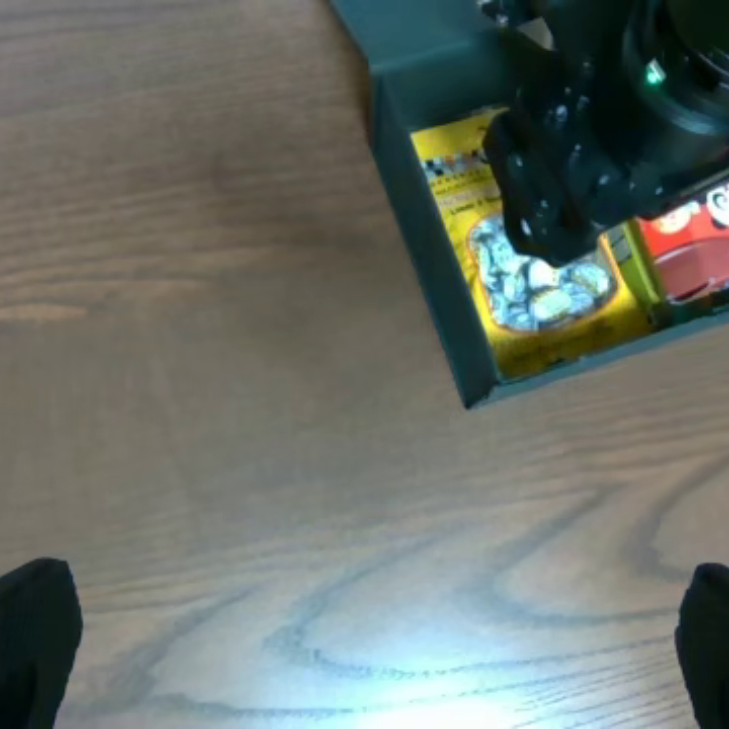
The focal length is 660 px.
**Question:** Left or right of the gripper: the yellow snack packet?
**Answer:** right

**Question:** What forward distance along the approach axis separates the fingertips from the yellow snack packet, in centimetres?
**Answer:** 27.9 centimetres

